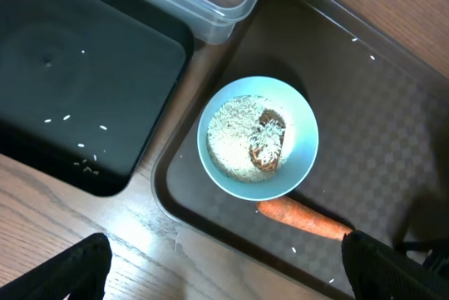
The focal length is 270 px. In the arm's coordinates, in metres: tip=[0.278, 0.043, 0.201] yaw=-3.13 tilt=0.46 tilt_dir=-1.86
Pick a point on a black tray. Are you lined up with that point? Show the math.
Black tray: at (397, 178)
Spot straight below the gripper: (199, 176)
Error right in the image ~ 0.245 m
Error up in the image ~ -0.004 m
Image right, in the arm's axes = (cos(yaw), sin(yaw)) = (cos(-3.13), sin(-3.13)) = (-1.000, -0.012)
Image up, in the arm's axes = (-sin(yaw), cos(yaw)) = (0.012, -1.000)
Move = error right * image right + error up * image up = 0.245 * (-1.000, -0.012) + (-0.004) * (0.012, -1.000) = (-0.245, 0.001) m
New position = tip + move = (0.278, 0.043) + (-0.245, 0.001) = (0.033, 0.044) m
Distance to move = sqrt((-0.245)**2 + 0.001**2) = 0.245 m
Lined up (within 0.02 m)? 0.245 >= 0.02, so no
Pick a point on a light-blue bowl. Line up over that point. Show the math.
Light-blue bowl: at (257, 86)
Spot straight below the gripper: (199, 176)
Error right in the image ~ 0.058 m
Error up in the image ~ 0.098 m
Image right, in the arm's axes = (cos(yaw), sin(yaw)) = (cos(-3.13), sin(-3.13)) = (-1.000, -0.012)
Image up, in the arm's axes = (-sin(yaw), cos(yaw)) = (0.012, -1.000)
Move = error right * image right + error up * image up = 0.058 * (-1.000, -0.012) + 0.098 * (0.012, -1.000) = (-0.057, -0.099) m
New position = tip + move = (0.278, 0.043) + (-0.057, -0.099) = (0.221, -0.056) m
Distance to move = sqrt((-0.057)**2 + (-0.099)**2) = 0.114 m
Lined up to begin with (within 0.02 m)? 0.114 >= 0.02, so no
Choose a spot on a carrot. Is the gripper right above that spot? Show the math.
Carrot: at (283, 209)
Spot straight below the gripper: (199, 176)
Error right in the image ~ 0.088 m
Error up in the image ~ -0.032 m
Image right, in the arm's axes = (cos(yaw), sin(yaw)) = (cos(-3.13), sin(-3.13)) = (-1.000, -0.012)
Image up, in the arm's axes = (-sin(yaw), cos(yaw)) = (0.012, -1.000)
Move = error right * image right + error up * image up = 0.088 * (-1.000, -0.012) + (-0.032) * (0.012, -1.000) = (-0.088, 0.031) m
New position = tip + move = (0.278, 0.043) + (-0.088, 0.031) = (0.190, 0.074) m
Distance to move = sqrt((-0.088)**2 + 0.031**2) = 0.093 m
Lined up (within 0.02 m)? 0.093 >= 0.02, so no
